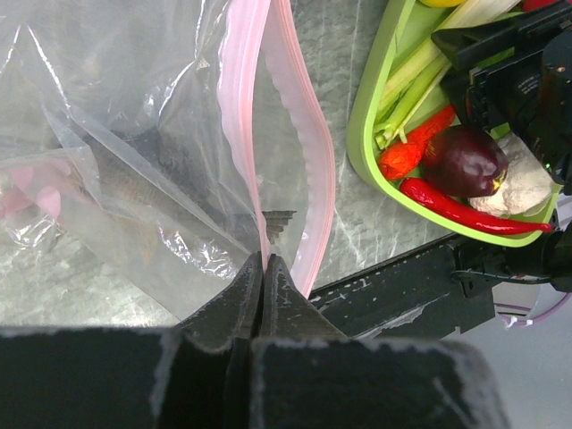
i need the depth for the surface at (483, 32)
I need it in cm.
36.8 cm

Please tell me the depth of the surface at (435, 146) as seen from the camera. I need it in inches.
16.0 in

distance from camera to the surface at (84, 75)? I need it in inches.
12.8 in

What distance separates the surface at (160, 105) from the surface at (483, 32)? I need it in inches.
12.3 in

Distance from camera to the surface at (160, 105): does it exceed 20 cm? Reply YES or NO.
YES

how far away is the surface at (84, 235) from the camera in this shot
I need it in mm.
326 mm

